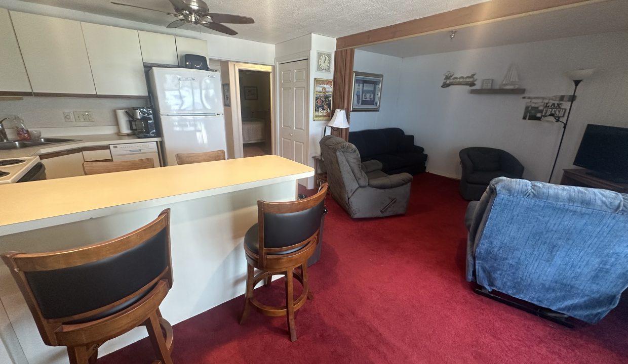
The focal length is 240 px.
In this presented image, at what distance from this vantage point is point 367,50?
4508 mm

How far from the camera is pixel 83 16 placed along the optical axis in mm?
2742

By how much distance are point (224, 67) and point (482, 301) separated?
5.63m

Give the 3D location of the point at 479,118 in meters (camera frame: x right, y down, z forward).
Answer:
(3.04, -1.17, 4.35)

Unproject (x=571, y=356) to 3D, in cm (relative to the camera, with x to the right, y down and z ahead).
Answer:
(160, 108, 147)

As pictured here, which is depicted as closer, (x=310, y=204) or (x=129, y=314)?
(x=129, y=314)

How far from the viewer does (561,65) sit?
344 cm

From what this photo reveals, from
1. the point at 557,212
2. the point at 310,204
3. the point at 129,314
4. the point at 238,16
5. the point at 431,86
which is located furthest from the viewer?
the point at 431,86

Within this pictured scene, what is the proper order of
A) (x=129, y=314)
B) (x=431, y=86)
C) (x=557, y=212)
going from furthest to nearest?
(x=431, y=86), (x=557, y=212), (x=129, y=314)

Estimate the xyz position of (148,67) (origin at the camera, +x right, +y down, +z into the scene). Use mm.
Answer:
(-2153, -1482, 3066)

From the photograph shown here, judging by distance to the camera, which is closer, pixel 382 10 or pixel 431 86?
pixel 382 10

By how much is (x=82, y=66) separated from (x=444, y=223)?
4.69 metres

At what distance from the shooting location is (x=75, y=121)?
2.98 metres

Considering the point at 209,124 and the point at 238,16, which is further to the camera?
the point at 209,124

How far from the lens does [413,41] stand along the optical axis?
146 inches

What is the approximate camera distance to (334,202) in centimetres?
359

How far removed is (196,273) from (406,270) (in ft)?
5.76

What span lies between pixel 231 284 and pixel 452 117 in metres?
4.92

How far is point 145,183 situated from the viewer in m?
1.28

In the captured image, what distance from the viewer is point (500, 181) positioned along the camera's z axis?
1.61 meters

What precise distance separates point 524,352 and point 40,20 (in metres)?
5.01

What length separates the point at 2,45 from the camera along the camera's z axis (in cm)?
228

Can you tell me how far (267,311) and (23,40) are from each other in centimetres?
354
